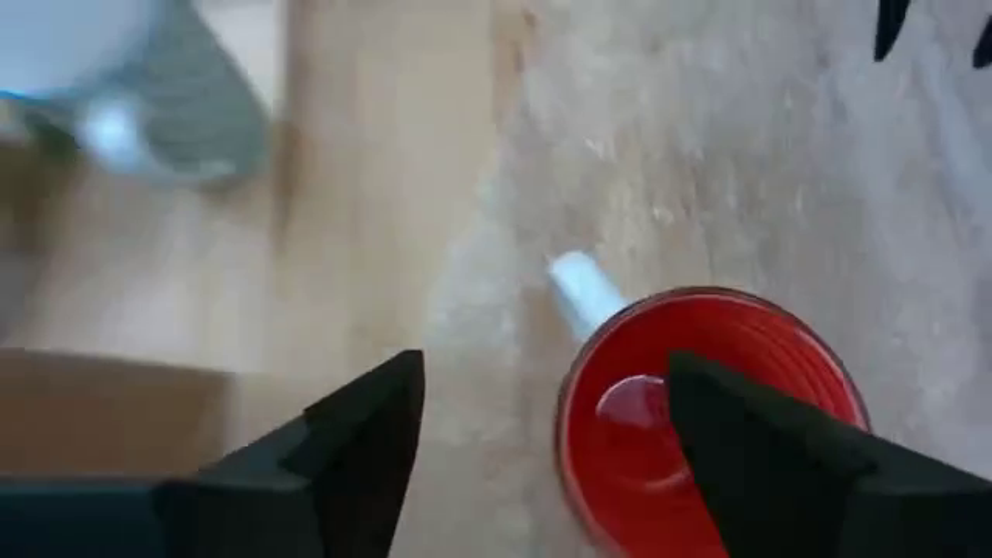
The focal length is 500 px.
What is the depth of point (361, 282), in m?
0.290
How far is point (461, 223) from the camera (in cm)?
29.2
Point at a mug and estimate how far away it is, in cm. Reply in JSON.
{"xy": [118, 68], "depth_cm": 20.3}
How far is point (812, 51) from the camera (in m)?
0.296
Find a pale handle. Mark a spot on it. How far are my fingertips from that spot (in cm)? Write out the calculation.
Where the fingertips would meet: pixel (546, 371), depth ≈ 11.0 cm
Pale handle: pixel (591, 299), depth ≈ 27.1 cm
Forward = object depth - fingertip depth = 27.1 - 11.0 = 16.1 cm
Right of the fingertips ≈ 3.9 cm
Down from the fingertips ≈ -1.0 cm
Distance = √(forward² + right² + down²) = √(16.1² + 3.9² + (-1.0)²) = 16.6 cm
